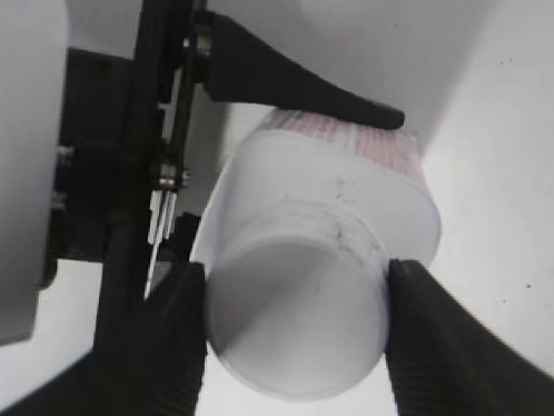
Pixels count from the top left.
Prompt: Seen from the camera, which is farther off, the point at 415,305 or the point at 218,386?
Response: The point at 218,386 is deeper.

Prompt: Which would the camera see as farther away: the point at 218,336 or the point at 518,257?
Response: My answer is the point at 518,257.

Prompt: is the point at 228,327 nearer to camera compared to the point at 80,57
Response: Yep

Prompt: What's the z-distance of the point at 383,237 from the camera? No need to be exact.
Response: It's roughly 12 centimetres from the lens.

